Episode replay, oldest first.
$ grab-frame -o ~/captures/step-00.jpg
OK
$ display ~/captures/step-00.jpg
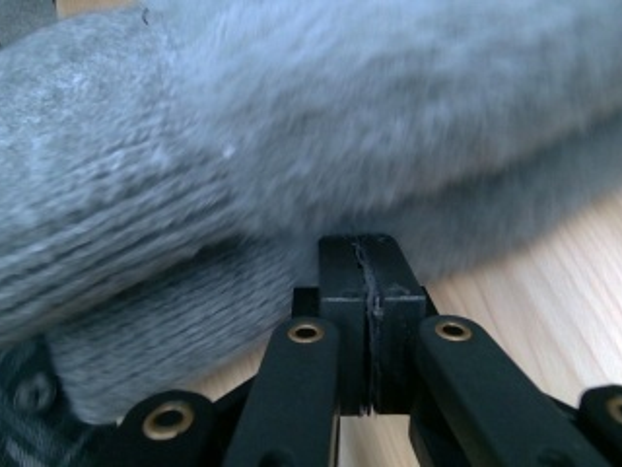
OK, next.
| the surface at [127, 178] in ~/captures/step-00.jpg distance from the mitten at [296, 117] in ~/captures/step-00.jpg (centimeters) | 4.0 |
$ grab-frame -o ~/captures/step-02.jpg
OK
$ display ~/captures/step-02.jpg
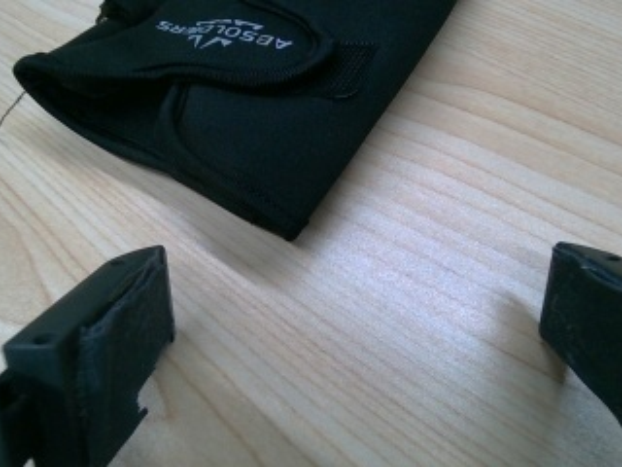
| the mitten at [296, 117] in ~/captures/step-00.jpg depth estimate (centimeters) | 9.7 |
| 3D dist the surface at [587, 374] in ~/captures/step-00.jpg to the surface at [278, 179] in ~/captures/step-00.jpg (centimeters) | 9.1 |
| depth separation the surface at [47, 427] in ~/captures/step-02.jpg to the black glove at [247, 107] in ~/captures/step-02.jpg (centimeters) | 5.0 |
